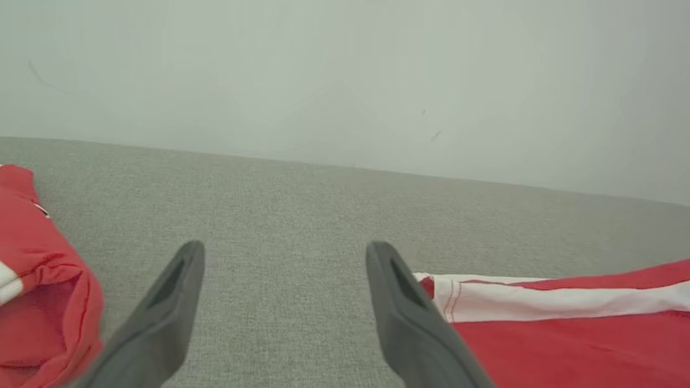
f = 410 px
How far away from the viewer does the spot at (602, 376) sit? No need to be exact. Reply in plain English. In this image, the depth of the spot at (602, 376) is roughly 24 cm.
The spot at (24, 363) is how far from the camera? No need to be exact. Reply in plain English. Along the camera's viewing axis, the spot at (24, 363) is 15 cm out.
I'd like to know the distance between the spot at (12, 43) and the spot at (602, 376). No need to be exact. Reply in plain English. Measured point to point, the spot at (12, 43) and the spot at (602, 376) are 65 cm apart.
What's the distance to the spot at (12, 43) from the camera position? No need to be exact. Reply in plain English. The z-distance from the camera to the spot at (12, 43) is 44 cm.
